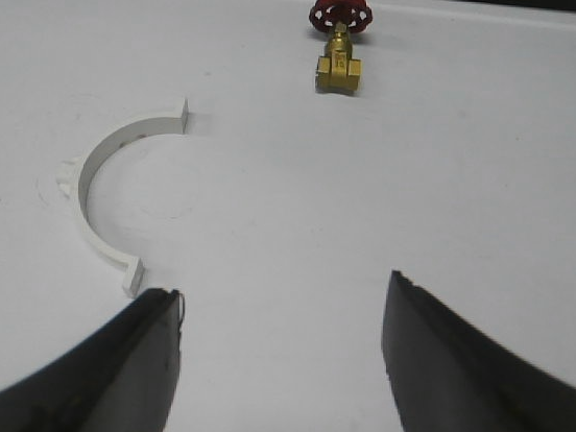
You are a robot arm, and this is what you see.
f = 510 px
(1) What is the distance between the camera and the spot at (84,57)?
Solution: approximately 16.4 inches
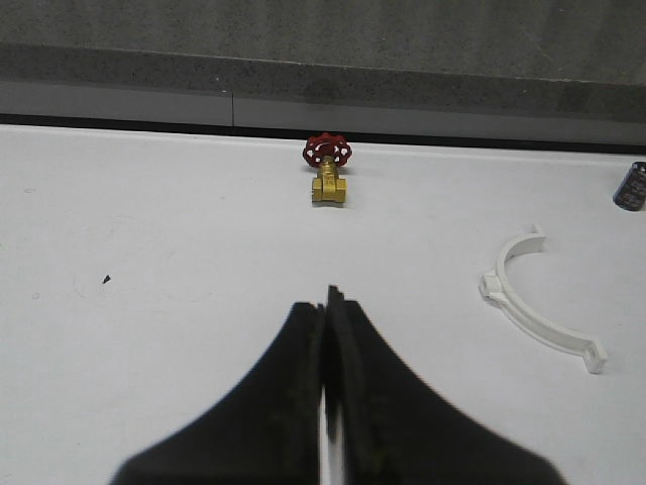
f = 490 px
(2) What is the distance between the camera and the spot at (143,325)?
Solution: approximately 14.8 inches
